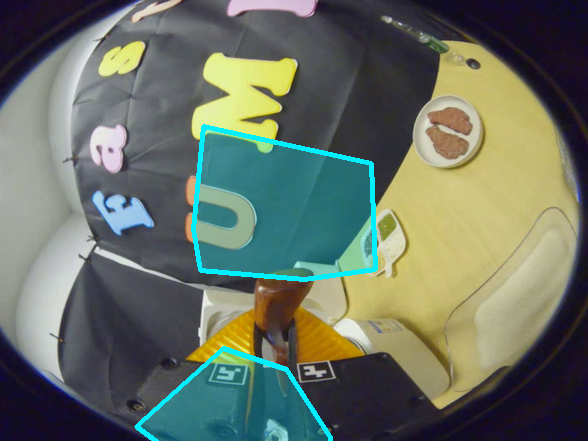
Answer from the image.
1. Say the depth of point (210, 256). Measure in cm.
83.6cm.
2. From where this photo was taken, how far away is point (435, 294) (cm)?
31.1cm.
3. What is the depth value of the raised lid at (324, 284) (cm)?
65.8cm.
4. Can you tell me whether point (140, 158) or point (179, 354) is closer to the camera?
Point (140, 158).
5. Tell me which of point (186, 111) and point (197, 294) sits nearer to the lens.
Point (186, 111).
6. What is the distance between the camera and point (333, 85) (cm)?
46.2cm.
